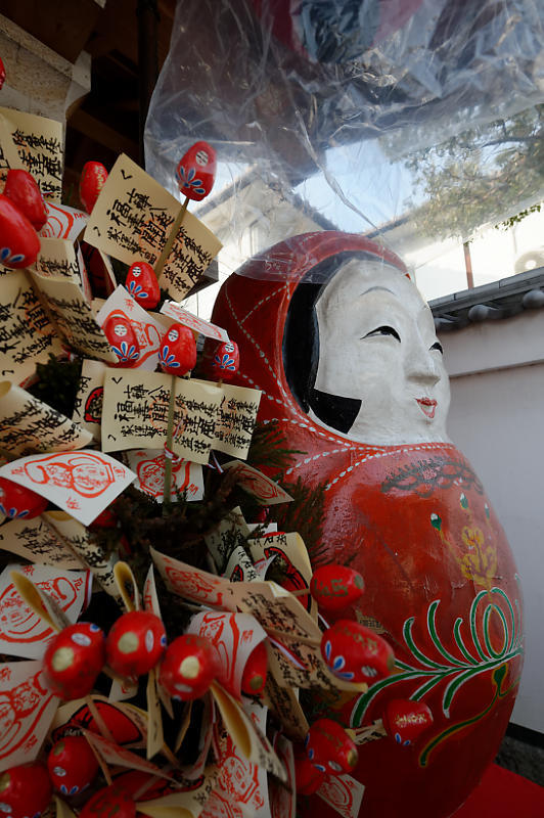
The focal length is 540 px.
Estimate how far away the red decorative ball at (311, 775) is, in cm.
64.9
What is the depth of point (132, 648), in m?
0.429
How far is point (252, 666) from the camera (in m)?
0.509
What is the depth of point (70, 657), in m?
0.427
